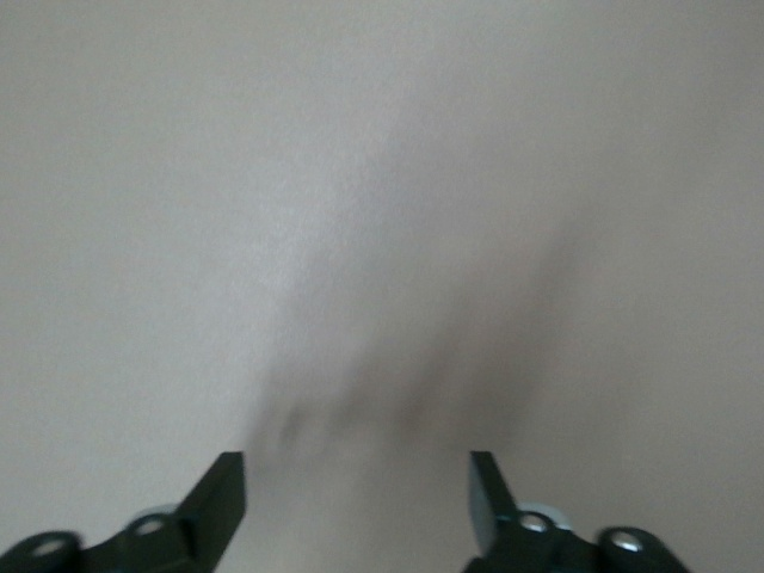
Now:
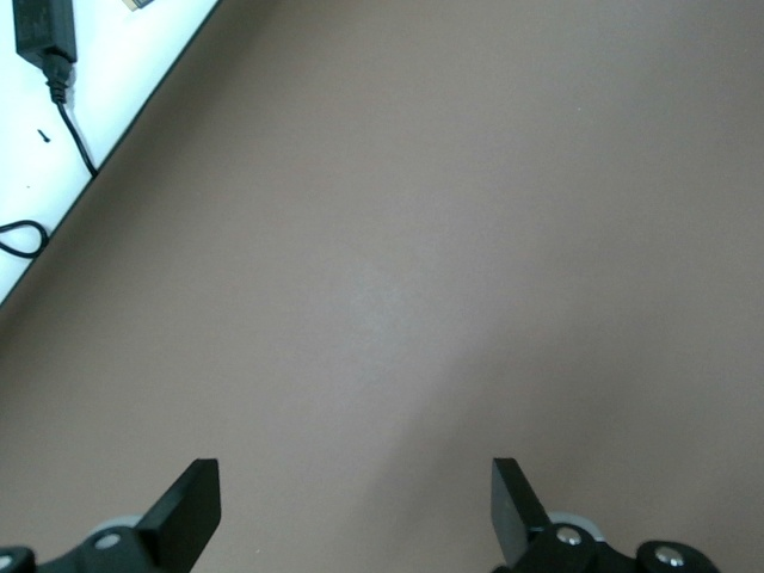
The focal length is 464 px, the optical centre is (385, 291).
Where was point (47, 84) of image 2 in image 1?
out of view
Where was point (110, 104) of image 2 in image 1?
out of view
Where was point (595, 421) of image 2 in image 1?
[602, 474]
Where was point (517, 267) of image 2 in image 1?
[440, 219]
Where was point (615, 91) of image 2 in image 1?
out of view
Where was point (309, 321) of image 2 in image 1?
[46, 378]
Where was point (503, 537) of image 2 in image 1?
on the gripper
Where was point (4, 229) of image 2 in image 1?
out of view
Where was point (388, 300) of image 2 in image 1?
[202, 313]
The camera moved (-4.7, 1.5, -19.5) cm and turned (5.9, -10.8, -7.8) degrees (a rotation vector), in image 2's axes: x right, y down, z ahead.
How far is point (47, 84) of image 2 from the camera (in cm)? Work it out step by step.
Match in image 1: out of view, so can't triangulate
Depth by eye ~ 46.8 cm
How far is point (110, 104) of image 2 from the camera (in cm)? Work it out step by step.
Match in image 1: out of view, so can't triangulate
Depth by eye ~ 47.4 cm
